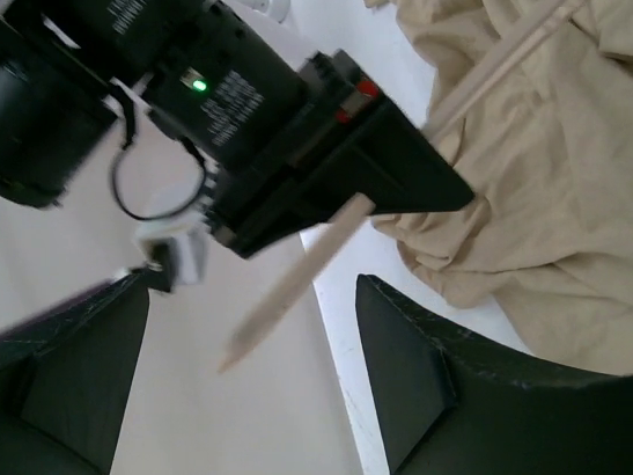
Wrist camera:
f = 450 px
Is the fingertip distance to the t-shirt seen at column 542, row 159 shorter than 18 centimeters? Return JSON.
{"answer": false}
